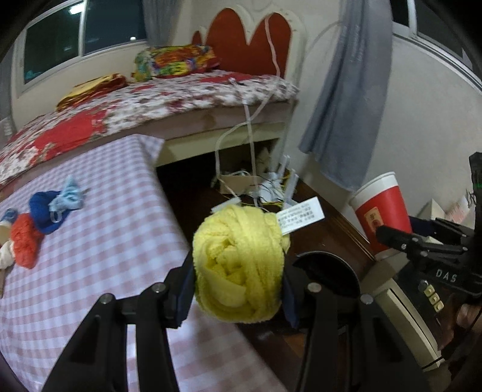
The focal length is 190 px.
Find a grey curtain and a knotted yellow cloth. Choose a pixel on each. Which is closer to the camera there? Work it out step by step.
Grey curtain: pixel (346, 90), depth ≈ 42.1 cm
Knotted yellow cloth: pixel (239, 262), depth ≈ 9.3 cm
Depths: 9.3 < 42.1
Closer: knotted yellow cloth
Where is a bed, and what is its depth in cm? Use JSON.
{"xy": [151, 102], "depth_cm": 46.8}
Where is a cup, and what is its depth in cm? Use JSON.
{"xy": [381, 214], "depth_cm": 14.2}
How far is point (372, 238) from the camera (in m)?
0.157
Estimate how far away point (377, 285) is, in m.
0.439
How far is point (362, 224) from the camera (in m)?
0.170
